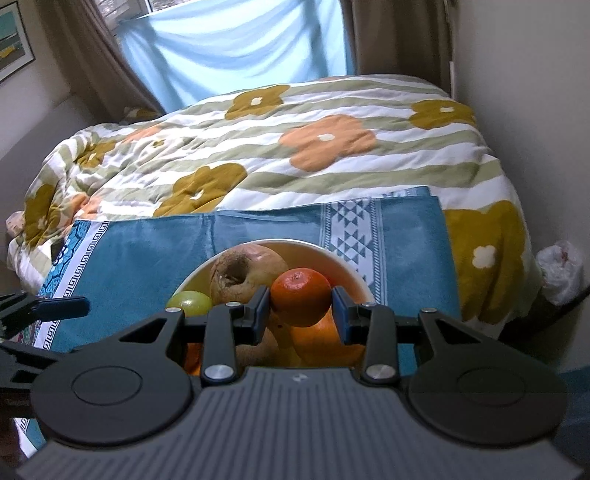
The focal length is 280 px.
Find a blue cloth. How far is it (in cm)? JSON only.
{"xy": [148, 255], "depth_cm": 35.2}
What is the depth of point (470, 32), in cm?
71.6
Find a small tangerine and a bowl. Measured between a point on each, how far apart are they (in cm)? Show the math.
Small tangerine: pixel (301, 295), depth ≈ 13.1 cm
Bowl: pixel (354, 273), depth ≈ 23.3 cm
Difference in the image plane ≈ 4.8 cm
Depth difference = 23.3 − 13.1 = 10.2 cm
Straight-line distance = √(difference in the image plane² + depth difference²) = √(4.8² + 10.2²) = 11.3 cm
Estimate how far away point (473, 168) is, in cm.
55.7
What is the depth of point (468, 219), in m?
0.483
